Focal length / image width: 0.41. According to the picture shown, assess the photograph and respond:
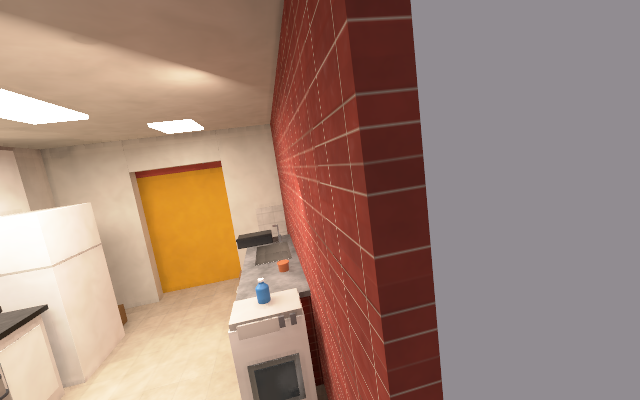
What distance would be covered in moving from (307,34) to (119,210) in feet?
15.560

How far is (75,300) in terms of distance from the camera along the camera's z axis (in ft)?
9.712

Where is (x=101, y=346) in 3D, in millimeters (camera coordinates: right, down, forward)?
(-2584, 1732, 3242)

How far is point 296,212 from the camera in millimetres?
2373

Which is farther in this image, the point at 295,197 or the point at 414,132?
the point at 295,197

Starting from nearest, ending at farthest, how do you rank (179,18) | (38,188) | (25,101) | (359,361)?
(359,361)
(179,18)
(25,101)
(38,188)

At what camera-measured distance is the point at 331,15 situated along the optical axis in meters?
0.624

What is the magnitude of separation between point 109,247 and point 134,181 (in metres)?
1.122

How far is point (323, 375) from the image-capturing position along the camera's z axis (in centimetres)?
237.0

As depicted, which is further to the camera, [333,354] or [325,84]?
[333,354]

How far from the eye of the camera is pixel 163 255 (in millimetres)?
4897

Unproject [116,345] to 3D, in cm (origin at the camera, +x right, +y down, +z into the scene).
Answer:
(-261.2, 186.7, 351.9)

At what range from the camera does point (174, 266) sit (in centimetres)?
495.5

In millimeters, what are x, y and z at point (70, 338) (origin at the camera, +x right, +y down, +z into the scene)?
(-2581, 1433, 2836)

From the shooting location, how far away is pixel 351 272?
0.827 meters

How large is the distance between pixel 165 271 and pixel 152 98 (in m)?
3.607

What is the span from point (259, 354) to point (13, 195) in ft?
12.023

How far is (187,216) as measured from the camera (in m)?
4.901

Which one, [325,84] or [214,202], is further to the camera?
[214,202]

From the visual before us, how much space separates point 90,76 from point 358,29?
78.86 inches

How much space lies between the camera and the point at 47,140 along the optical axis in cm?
350.5

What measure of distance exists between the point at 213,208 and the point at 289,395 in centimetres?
368.7

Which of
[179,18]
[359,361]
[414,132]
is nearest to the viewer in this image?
[414,132]
